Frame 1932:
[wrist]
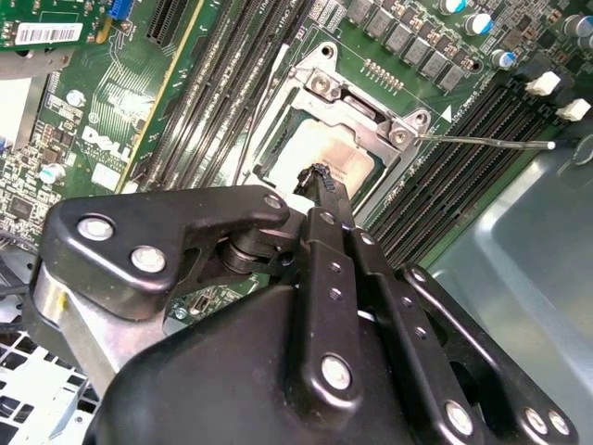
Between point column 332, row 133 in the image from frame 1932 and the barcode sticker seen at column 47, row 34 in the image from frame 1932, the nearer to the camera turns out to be the barcode sticker seen at column 47, row 34 in the image from frame 1932.
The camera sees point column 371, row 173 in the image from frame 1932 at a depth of 19.0cm.
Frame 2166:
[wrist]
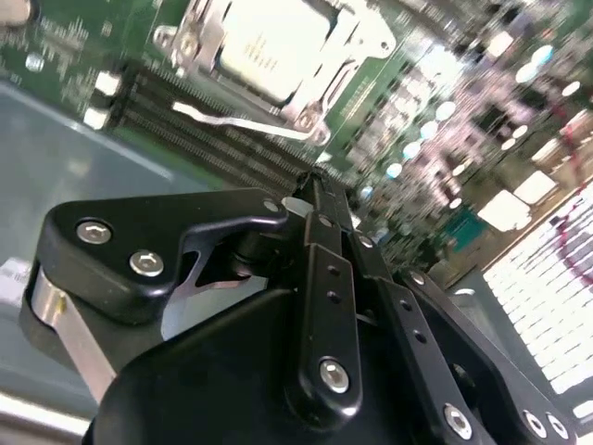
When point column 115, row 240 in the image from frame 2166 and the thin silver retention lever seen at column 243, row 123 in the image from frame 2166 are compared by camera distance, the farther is the thin silver retention lever seen at column 243, row 123 in the image from frame 2166.
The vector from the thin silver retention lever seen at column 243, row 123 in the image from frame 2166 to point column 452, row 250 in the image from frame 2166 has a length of 15.5cm.
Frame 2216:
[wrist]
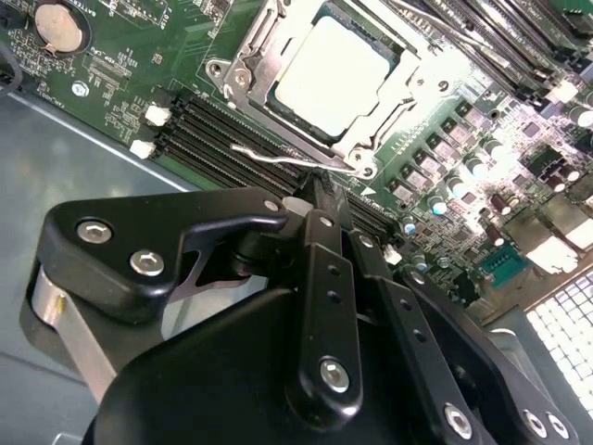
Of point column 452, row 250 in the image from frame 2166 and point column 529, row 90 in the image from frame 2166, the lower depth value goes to point column 529, row 90 in the image from frame 2166.
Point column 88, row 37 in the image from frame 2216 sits 16.9cm from the camera.
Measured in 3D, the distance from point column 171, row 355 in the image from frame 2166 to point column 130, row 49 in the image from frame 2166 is 17.6cm.
